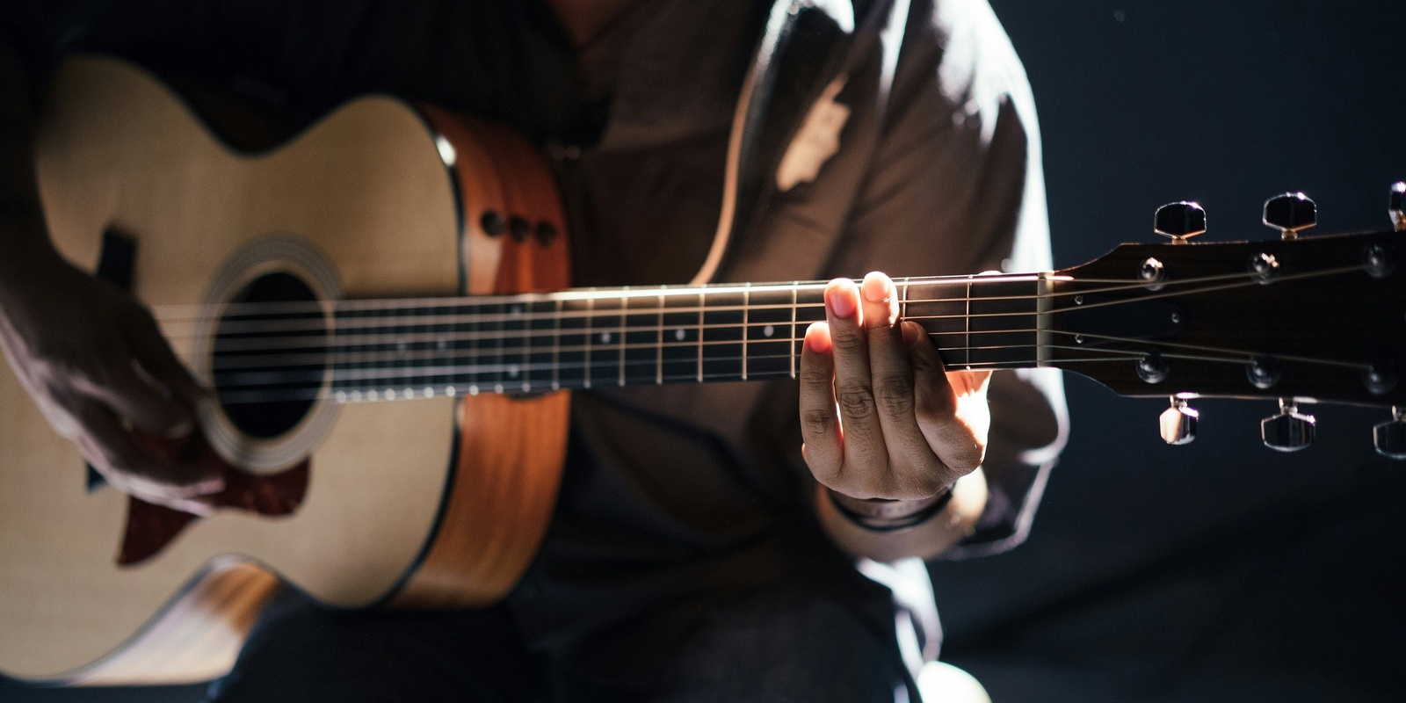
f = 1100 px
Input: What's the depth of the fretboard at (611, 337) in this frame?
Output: 0.58 m
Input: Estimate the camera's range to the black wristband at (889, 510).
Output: 0.61 m
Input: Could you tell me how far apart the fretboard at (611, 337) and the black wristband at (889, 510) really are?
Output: 0.18 m
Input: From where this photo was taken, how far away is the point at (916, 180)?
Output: 0.63 m
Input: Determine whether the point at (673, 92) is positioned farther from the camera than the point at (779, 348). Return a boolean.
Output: true
